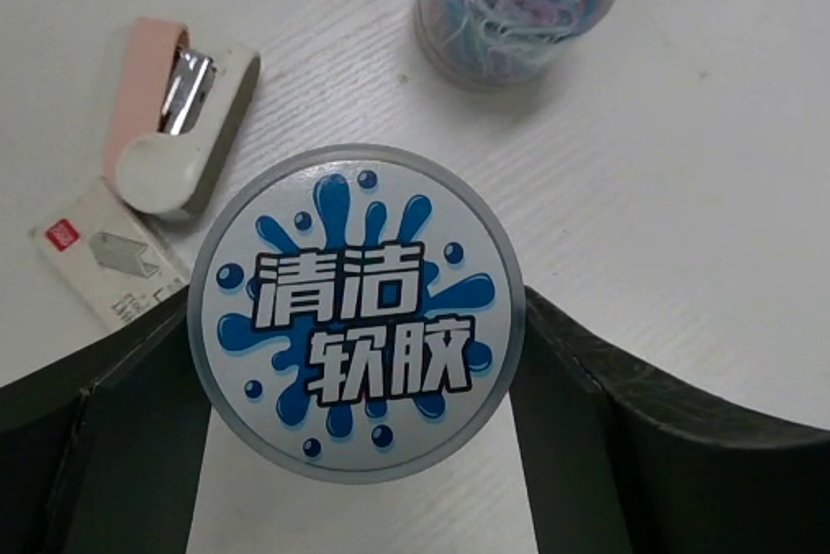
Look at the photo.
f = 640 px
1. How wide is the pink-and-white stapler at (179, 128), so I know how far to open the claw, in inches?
1.5 inches
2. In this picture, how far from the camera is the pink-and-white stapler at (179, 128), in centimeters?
20.7 centimeters
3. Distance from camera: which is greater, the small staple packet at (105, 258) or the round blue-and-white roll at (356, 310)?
the small staple packet
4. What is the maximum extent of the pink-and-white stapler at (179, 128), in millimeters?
58 millimeters
